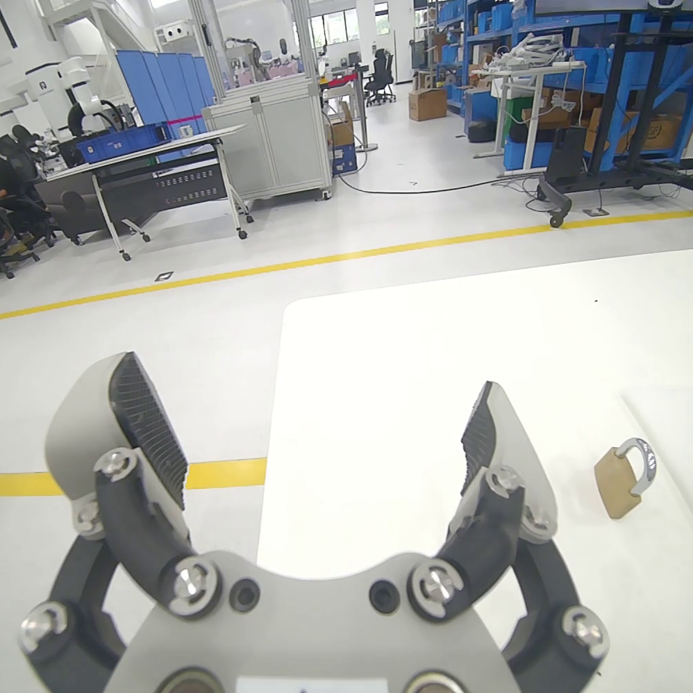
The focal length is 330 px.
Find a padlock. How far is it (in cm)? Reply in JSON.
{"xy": [625, 478], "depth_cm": 23.0}
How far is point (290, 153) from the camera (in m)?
2.568
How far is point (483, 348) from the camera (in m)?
0.380
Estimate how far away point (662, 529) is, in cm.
22.8
